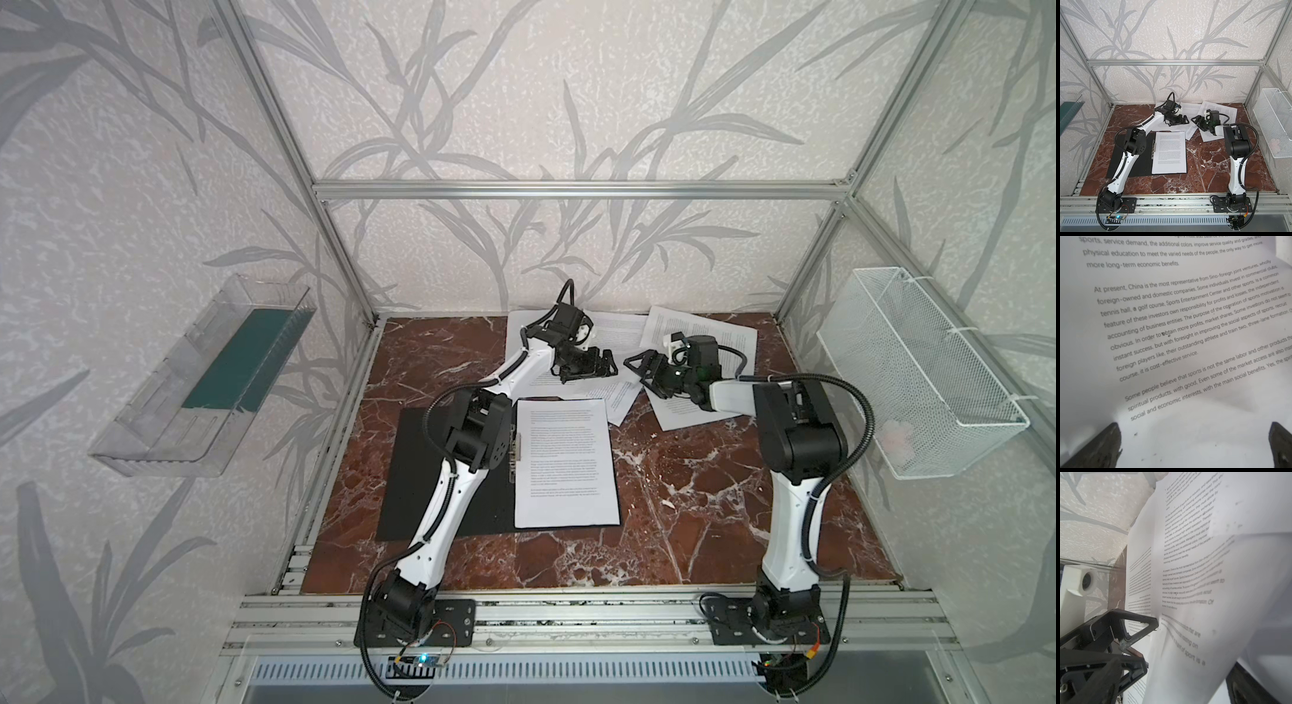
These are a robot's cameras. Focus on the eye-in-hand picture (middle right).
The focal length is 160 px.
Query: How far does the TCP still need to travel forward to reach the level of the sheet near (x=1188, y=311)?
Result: Approx. 5.1 cm.
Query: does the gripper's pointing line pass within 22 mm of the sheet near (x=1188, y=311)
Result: No.
